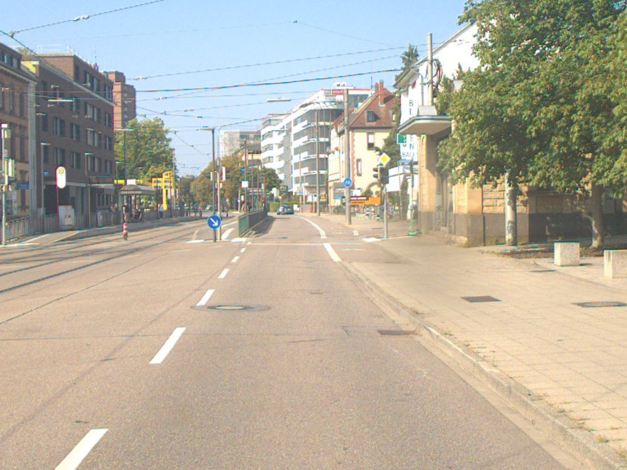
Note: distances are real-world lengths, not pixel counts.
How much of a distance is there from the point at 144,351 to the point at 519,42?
17716mm

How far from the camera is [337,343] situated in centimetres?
1164

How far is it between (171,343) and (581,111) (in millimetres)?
15132

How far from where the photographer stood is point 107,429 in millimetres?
7016

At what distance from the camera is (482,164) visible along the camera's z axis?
26910mm

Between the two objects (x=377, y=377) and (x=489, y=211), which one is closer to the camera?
(x=377, y=377)

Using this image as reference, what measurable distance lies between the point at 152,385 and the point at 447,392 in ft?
8.50

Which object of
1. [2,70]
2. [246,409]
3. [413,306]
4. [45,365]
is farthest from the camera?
[2,70]

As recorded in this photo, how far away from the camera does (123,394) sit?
27.8 ft

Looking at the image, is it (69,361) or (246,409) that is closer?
(246,409)

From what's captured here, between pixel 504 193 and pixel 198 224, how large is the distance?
14913mm

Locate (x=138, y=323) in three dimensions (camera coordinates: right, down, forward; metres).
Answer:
(-2.42, 1.16, 13.76)

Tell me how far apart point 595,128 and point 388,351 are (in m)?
14.8

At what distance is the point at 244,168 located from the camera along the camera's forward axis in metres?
53.5

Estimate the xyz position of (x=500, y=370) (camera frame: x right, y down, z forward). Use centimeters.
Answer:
(170, 117, 904)

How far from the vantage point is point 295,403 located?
8.05m

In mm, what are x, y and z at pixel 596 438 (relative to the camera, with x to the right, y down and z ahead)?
(1805, 1241, 6377)

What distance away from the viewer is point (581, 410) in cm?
726

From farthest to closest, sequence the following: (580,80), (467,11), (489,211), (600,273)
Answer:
1. (489,211)
2. (467,11)
3. (580,80)
4. (600,273)

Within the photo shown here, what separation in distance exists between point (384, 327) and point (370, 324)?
0.26 meters

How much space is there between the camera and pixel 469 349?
10.4 m

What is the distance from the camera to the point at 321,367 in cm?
994

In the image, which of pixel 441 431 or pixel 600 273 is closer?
pixel 441 431
